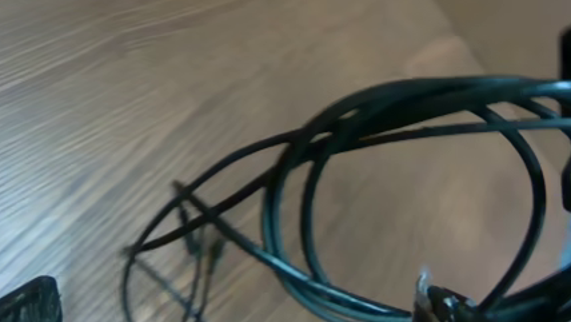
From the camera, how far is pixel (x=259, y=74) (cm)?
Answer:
Approx. 51.7 cm.
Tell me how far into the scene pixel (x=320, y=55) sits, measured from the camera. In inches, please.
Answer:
Approx. 23.6 in.
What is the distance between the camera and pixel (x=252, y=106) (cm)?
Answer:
Approx. 49.3 cm.
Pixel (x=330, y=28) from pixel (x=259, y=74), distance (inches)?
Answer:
Approx. 6.9 in.
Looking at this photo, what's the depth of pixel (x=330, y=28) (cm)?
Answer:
Approx. 63.5 cm.
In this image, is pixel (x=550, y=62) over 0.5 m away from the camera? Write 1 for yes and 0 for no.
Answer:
1
